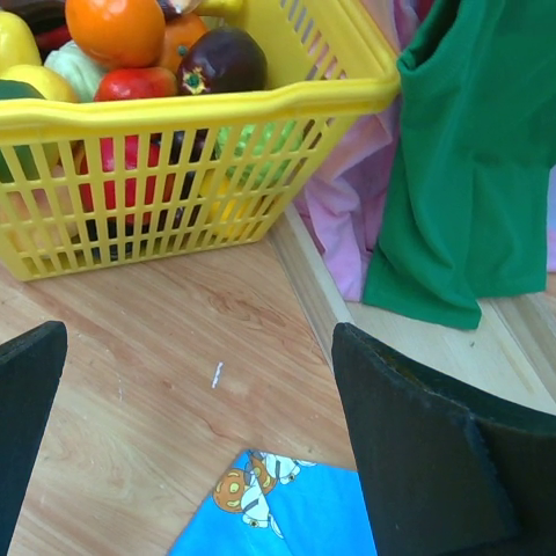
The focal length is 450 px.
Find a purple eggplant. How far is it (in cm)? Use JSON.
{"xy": [226, 63], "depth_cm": 37.5}
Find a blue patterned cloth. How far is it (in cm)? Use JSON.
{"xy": [275, 504], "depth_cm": 37.8}
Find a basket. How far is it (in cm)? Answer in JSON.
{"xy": [216, 199], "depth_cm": 37.7}
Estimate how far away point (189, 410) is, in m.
0.405
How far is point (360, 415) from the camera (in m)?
0.122
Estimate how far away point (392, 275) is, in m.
0.471
